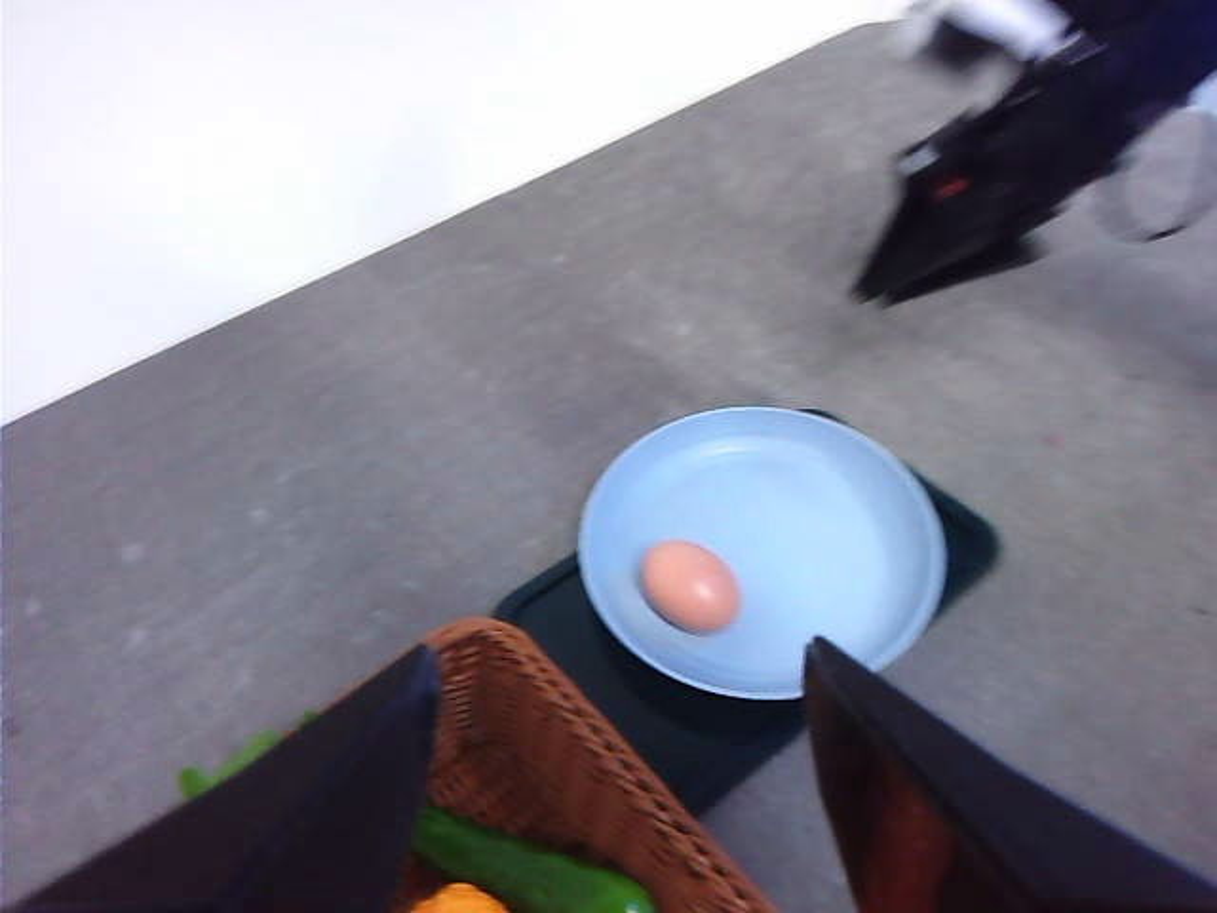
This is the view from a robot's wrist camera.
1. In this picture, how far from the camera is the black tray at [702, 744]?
443 mm.
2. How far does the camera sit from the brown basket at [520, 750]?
434 mm.
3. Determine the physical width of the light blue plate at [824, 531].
205 mm.
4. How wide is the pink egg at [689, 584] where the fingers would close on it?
61 mm.
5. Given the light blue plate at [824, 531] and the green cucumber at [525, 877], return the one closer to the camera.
The green cucumber.
